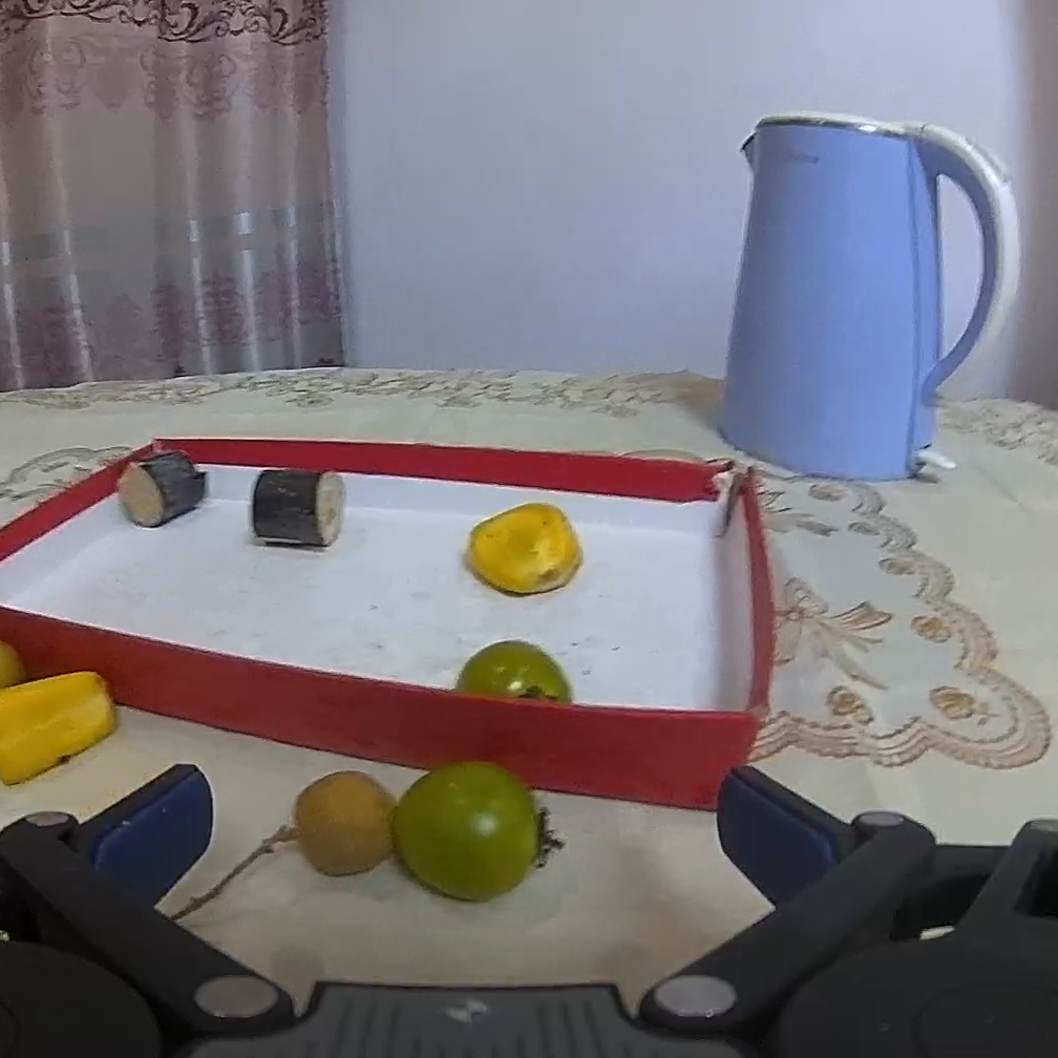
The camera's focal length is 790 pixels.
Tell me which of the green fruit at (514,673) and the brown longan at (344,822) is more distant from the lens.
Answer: green fruit
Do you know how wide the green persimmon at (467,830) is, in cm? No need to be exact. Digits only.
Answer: 4
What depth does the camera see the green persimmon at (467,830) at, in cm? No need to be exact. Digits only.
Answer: 17
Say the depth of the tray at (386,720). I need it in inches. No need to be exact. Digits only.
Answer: 8
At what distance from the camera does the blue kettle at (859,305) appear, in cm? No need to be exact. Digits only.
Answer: 41
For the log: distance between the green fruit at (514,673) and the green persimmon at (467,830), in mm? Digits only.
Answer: 56
